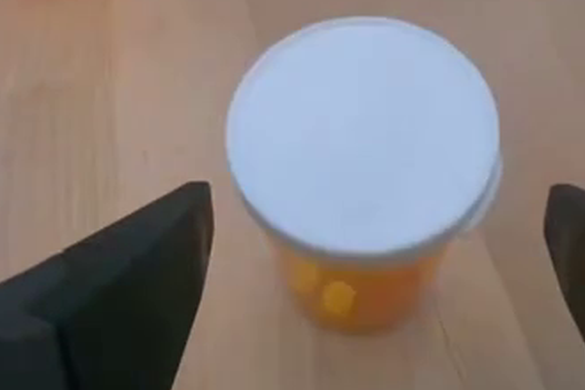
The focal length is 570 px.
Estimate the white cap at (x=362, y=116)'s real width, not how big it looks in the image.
Approx. 4.4 cm
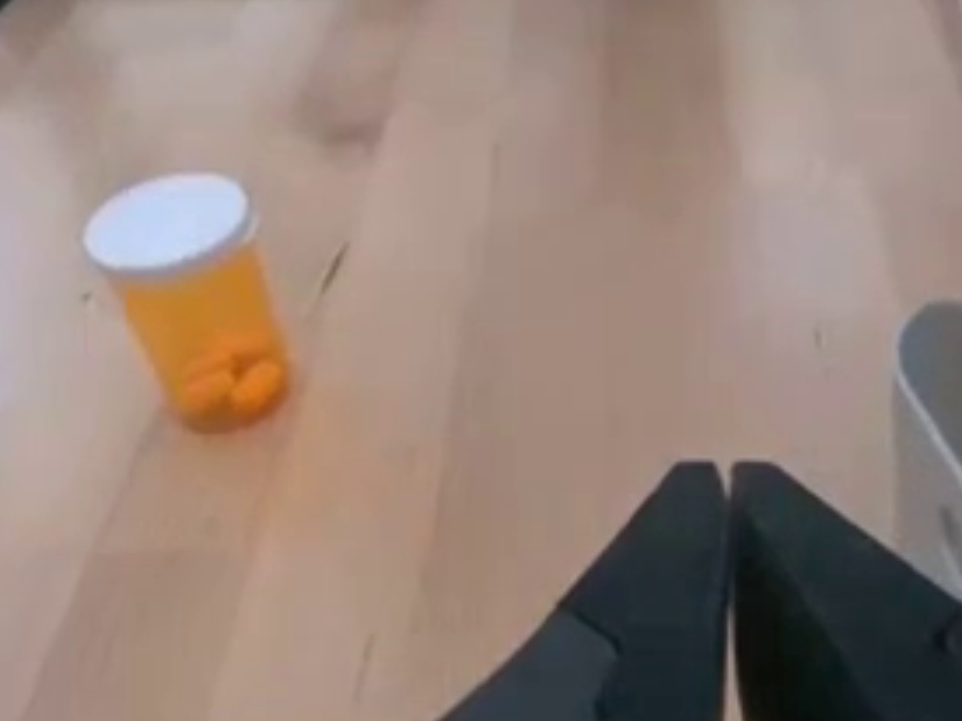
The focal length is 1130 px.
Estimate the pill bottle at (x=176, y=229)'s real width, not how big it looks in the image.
Approx. 4.0 cm
